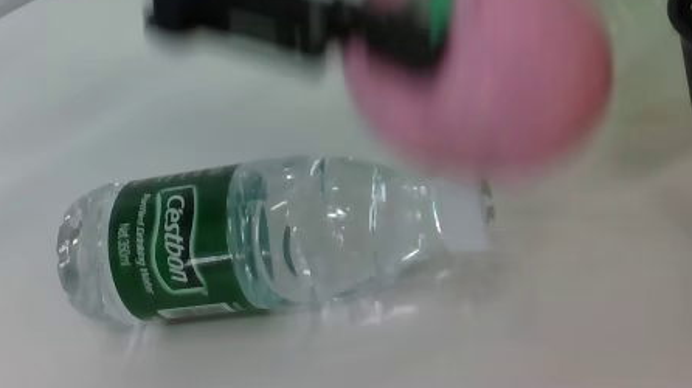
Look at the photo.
max dimension of the bottle:
7 inches
width across the bottle:
2 inches
the bottle depth (from camera):
14 inches
